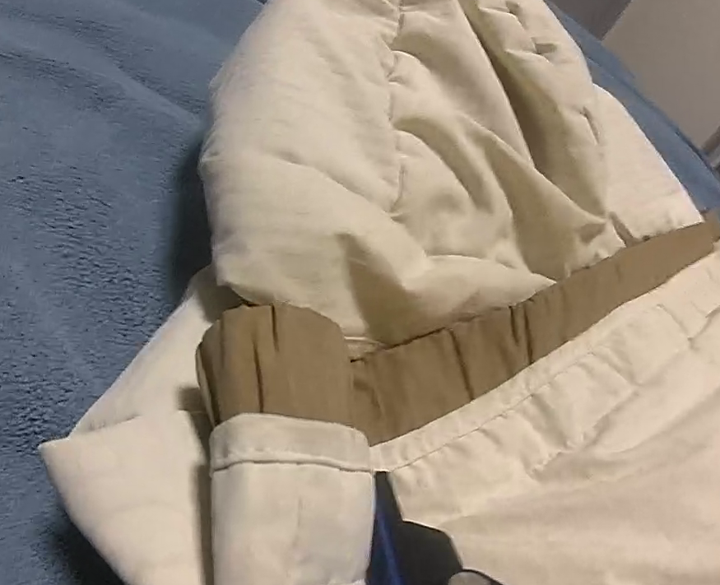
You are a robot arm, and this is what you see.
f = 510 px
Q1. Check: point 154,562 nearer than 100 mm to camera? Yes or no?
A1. Yes.

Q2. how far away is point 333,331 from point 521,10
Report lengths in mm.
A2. 161 mm.

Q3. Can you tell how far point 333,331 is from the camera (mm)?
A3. 105 mm.

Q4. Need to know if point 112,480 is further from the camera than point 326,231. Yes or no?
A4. No.

